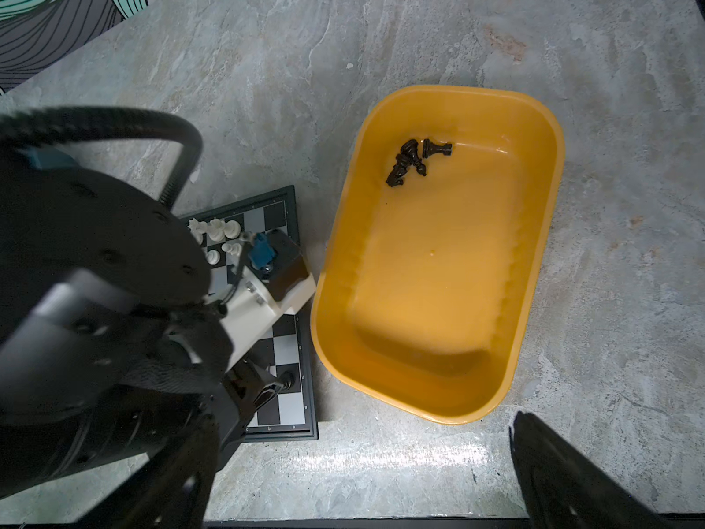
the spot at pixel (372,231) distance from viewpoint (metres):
0.31
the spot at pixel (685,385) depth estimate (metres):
0.22
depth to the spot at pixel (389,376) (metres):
0.27
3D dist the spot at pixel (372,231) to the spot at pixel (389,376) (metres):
0.14
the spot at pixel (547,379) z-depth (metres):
0.25
